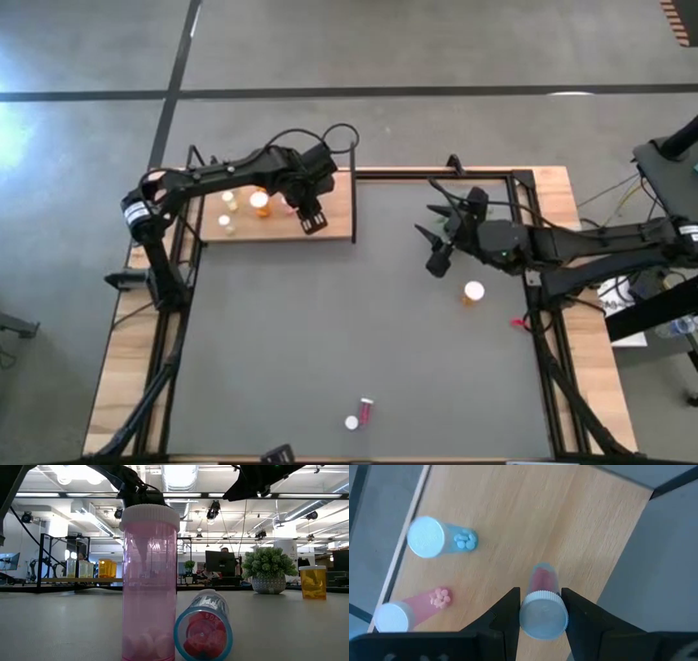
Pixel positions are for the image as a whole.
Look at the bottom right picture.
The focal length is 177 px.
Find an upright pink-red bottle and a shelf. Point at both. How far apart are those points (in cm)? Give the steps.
Upright pink-red bottle: pixel (543, 607), depth: about 8.8 cm
Shelf: pixel (567, 525), depth: about 16.0 cm
Difference across the image: about 6.4 cm
Depth difference = 16.0 - 8.8 = 7.2 cm
Total distance = sqrt(difference across the image^2 + depth difference^2) = sqrt(6.4^2 + 7.2^2) = 9.6 cm
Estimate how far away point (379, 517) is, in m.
0.927
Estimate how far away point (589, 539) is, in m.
0.159
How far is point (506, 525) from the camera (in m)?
0.166
